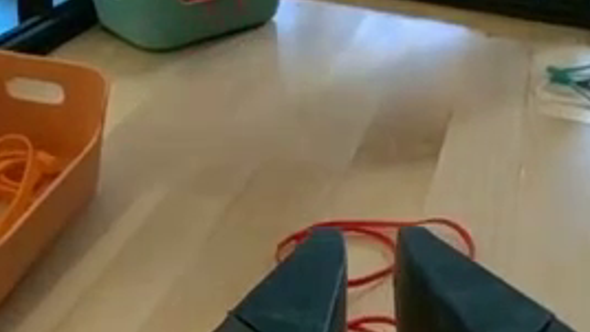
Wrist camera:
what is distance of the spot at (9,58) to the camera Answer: 0.361 m.
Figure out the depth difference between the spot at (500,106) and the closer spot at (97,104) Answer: 0.131 m.
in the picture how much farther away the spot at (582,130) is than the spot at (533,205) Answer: 0.074 m.
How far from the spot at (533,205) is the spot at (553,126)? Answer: 0.099 m.
